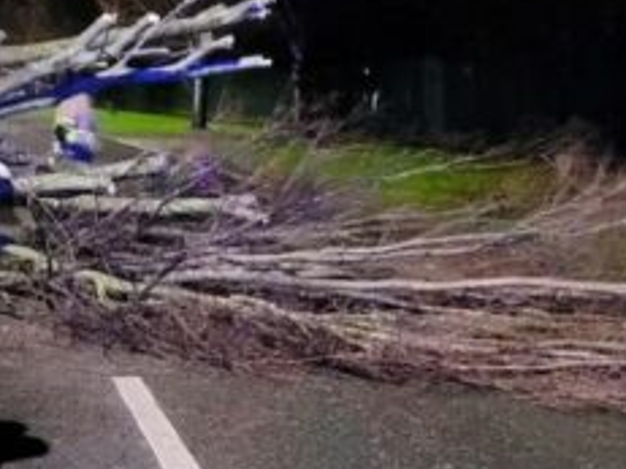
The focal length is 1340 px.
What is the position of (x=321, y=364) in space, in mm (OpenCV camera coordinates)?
(40, 684, 7177)

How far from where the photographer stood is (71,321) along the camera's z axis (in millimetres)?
7605

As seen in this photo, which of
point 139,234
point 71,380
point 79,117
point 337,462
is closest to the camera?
point 337,462

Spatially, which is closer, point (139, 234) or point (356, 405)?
point (356, 405)

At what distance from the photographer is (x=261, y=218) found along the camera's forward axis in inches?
314

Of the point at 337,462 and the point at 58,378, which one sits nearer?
the point at 337,462

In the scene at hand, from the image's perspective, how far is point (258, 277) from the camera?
7.48 m

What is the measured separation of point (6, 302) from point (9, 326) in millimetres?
298

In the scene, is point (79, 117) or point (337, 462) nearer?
point (337, 462)

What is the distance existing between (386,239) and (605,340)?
5.86ft

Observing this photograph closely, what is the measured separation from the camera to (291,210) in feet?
27.7

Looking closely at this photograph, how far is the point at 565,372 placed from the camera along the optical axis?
6834mm

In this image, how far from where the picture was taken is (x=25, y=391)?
647 cm

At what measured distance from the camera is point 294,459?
5630mm

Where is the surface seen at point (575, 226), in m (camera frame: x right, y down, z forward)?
(1.53, -0.05, 7.93)

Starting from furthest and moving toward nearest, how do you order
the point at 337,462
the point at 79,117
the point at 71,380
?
the point at 79,117
the point at 71,380
the point at 337,462

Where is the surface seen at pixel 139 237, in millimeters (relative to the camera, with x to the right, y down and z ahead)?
(-1070, 17, 8256)

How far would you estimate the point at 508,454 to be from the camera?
232 inches

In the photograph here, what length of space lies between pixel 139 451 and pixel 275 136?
4165 mm

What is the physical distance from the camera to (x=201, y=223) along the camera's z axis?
8474mm

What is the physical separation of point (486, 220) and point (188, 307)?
2.07 m

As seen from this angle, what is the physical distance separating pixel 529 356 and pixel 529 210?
79.4 inches

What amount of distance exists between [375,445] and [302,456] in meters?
0.38
